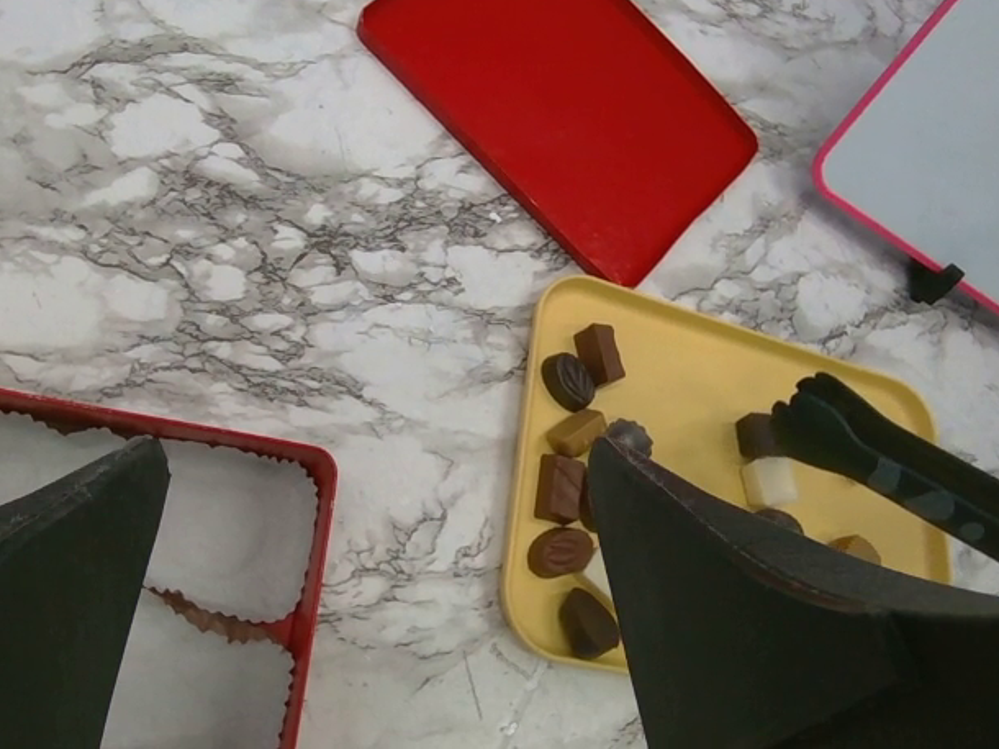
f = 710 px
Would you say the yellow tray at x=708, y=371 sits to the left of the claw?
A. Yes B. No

B. No

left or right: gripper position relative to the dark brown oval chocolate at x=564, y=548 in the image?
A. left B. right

A. left

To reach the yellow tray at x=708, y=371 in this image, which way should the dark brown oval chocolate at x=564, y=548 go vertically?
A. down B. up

B. up

